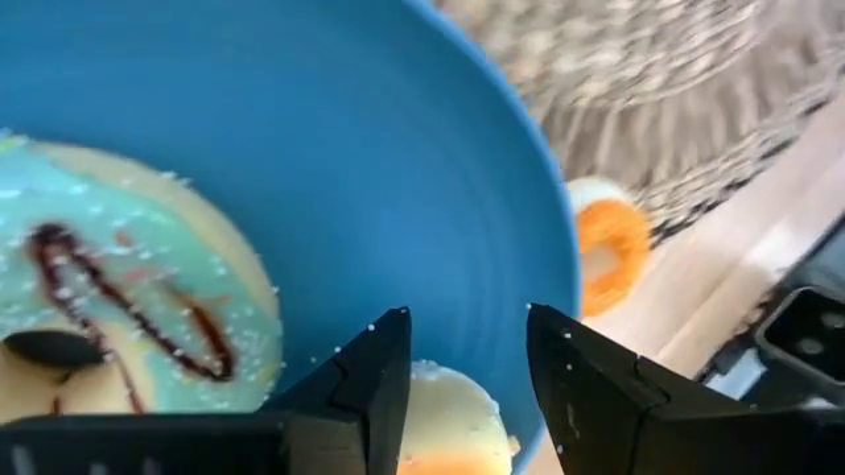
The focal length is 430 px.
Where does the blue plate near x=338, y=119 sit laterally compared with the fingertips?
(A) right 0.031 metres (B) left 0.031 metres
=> B
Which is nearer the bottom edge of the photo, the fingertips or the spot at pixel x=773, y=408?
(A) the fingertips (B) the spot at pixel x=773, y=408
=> B
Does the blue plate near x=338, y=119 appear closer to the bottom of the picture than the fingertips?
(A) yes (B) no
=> B
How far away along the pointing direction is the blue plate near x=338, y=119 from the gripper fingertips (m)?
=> 0.011 metres
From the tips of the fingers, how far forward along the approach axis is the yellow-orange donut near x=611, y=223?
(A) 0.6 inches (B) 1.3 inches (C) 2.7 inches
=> B
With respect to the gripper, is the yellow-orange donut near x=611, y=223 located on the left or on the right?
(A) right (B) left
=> A
